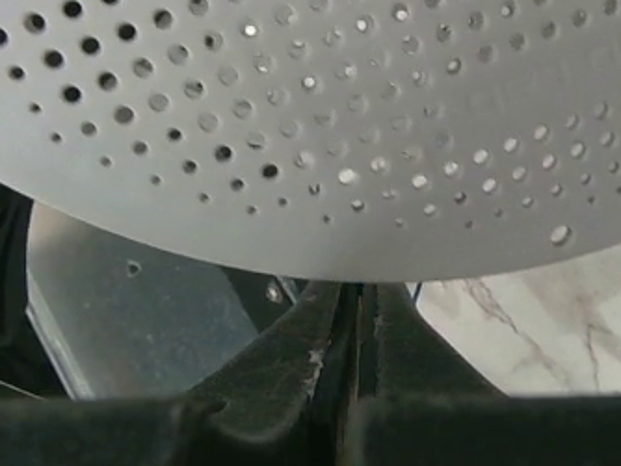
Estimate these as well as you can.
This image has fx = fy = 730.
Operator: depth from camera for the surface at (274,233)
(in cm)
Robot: 9.9
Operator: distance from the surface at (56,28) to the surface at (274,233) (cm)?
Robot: 3.6
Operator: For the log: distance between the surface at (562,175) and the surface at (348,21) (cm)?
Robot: 3.8
